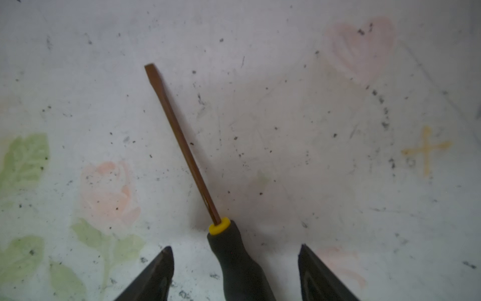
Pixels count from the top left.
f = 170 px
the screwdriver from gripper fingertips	0.02 m
